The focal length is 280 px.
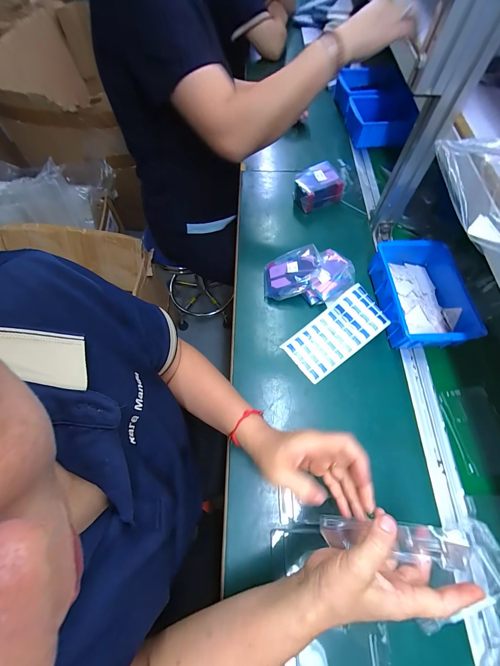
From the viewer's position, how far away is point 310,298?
52.8 centimetres

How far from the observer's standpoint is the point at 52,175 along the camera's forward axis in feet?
3.086

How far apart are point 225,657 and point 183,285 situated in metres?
1.240

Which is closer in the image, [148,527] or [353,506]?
[148,527]

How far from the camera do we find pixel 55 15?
1423 millimetres

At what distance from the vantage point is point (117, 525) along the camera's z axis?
0.742 ft

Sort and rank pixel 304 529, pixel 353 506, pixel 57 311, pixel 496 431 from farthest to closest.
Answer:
pixel 496 431
pixel 304 529
pixel 353 506
pixel 57 311

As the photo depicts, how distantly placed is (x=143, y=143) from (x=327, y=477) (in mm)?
765

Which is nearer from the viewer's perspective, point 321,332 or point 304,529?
point 304,529

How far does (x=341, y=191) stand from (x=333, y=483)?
0.591 meters

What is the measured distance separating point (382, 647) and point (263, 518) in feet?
0.605

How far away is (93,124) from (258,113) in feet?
3.179

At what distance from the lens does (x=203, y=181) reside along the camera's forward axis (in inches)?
27.38

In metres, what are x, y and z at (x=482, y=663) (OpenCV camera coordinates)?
(0.266, 0.378, 0.316)

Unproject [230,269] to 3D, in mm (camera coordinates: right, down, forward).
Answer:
(-60, -198, 860)

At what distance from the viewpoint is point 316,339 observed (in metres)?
0.494

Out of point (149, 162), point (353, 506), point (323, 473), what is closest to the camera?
point (353, 506)

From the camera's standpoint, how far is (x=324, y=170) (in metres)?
0.623

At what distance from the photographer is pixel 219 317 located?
1298 mm

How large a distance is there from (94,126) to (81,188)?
0.238m

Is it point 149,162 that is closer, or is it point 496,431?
point 496,431

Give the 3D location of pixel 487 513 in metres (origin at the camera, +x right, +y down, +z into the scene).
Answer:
(0.327, 0.250, 0.381)

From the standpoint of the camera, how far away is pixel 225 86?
44.2 centimetres
